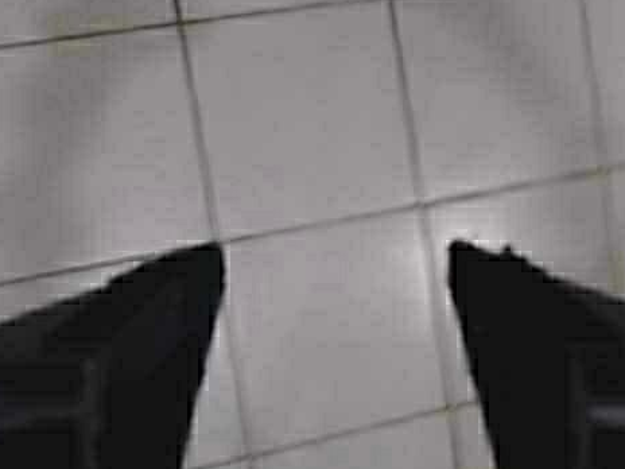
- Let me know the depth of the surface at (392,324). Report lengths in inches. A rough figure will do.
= 48
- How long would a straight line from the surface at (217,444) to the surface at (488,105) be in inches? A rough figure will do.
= 23
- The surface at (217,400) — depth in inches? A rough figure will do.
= 46
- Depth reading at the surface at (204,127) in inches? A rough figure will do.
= 45
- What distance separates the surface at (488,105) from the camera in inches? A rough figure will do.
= 48
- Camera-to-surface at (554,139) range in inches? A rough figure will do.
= 49
